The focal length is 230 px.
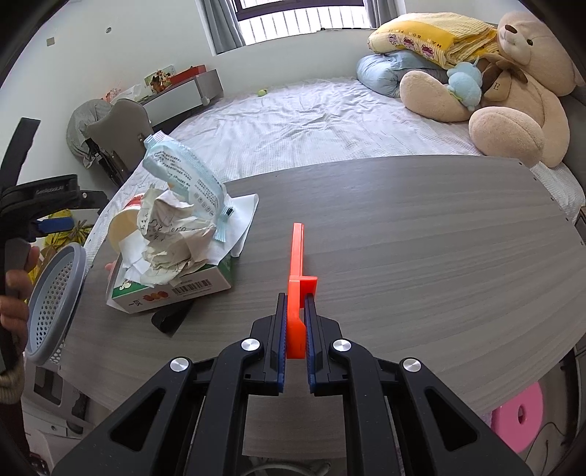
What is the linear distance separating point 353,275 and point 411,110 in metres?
0.806

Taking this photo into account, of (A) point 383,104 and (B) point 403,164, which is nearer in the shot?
(B) point 403,164

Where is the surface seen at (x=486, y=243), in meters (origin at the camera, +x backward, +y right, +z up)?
(-0.160, 0.187, 0.006)

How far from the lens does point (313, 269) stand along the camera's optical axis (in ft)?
0.606

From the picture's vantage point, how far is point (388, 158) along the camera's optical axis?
270 millimetres

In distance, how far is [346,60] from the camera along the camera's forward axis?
114.7cm

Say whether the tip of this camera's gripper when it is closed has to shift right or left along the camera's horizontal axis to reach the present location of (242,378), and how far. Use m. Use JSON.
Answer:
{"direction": "left", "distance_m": 0.017}

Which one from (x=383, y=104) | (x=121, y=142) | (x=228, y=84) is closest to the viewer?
(x=383, y=104)

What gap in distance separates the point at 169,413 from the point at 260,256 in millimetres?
169

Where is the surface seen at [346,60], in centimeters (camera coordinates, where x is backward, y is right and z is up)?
(-114.7, 37.4, 135.5)

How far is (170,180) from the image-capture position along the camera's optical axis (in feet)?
0.482

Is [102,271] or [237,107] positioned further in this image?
[237,107]

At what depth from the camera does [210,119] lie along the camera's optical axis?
97.5 centimetres

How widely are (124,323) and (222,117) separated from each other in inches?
42.06

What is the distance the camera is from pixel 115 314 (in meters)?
0.193

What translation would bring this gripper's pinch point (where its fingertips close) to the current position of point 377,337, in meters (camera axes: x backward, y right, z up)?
(-0.010, 0.056, -0.023)

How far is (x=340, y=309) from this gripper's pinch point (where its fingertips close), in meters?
0.044

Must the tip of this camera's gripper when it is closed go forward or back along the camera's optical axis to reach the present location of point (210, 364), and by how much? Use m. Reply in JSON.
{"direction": "back", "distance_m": 0.061}

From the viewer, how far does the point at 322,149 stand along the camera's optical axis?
509mm

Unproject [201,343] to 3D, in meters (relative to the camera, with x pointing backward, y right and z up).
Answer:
(-0.159, -0.074, -0.075)

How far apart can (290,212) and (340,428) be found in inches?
7.90

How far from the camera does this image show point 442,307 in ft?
0.455

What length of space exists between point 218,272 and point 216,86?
65.14 inches

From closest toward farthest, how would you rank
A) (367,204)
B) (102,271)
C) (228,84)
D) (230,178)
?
(367,204) → (102,271) → (230,178) → (228,84)

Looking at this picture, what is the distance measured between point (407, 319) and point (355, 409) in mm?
116

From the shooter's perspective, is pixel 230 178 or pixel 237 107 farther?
pixel 237 107

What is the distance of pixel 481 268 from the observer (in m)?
0.147
